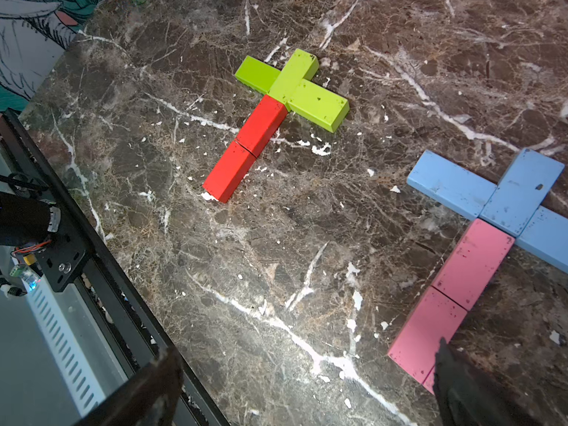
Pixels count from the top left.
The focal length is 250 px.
Prompt: Going sideways from the right border of the picture to the red block located at (268, 115), would the path cross the pink block located at (462, 280)'s horizontal position?
Response: Yes.

Prompt: Would nudging the red block located at (268, 115) rightward in the camera's view give it more room from the pink block located at (462, 280)?
Response: No.

Prompt: Raising the minimum range of a depth filter until one of the pink block located at (462, 280) or the red block located at (268, 115) is dropped, which goes first?
Response: The pink block.

Prompt: Using a camera frame where z increases straight out from the lens, is the z value of the red block located at (268, 115) smaller than that of the pink block located at (462, 280)?
Response: No.

